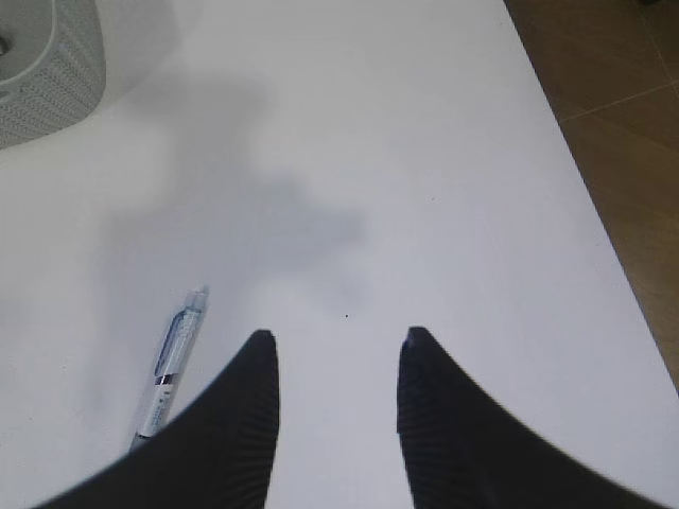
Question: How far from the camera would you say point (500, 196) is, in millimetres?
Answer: 368mm

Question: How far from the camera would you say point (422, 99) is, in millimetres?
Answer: 379mm

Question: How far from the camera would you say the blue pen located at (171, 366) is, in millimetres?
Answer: 338mm

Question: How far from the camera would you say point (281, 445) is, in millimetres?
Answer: 340mm

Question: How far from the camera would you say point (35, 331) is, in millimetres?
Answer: 350mm

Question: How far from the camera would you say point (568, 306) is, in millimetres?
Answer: 356mm

